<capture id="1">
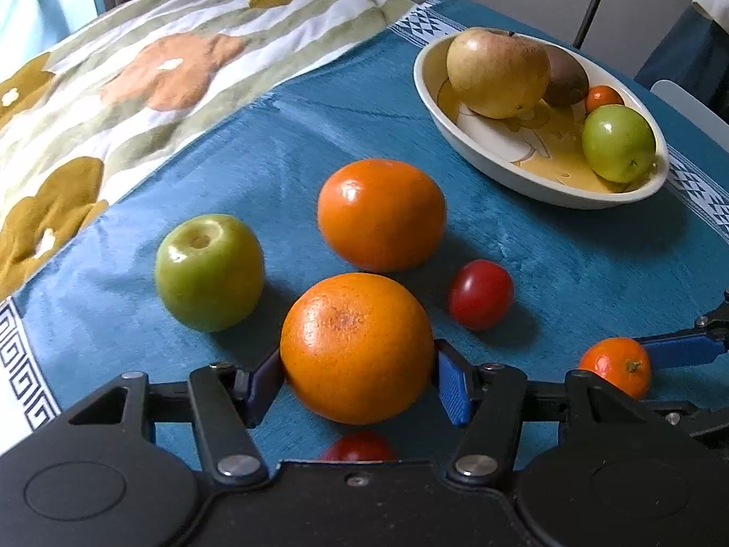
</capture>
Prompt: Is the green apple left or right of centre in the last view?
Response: left

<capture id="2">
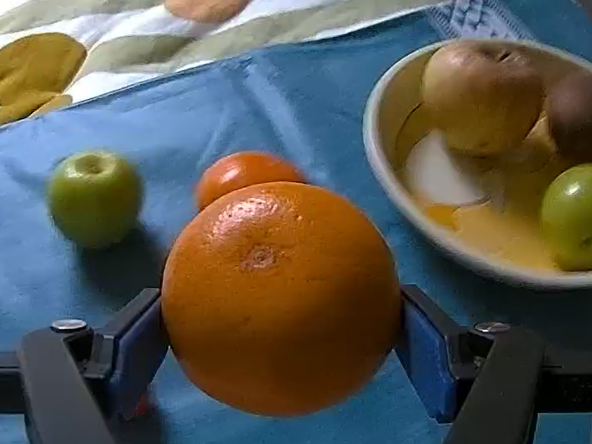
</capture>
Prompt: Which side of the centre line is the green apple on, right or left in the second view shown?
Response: left

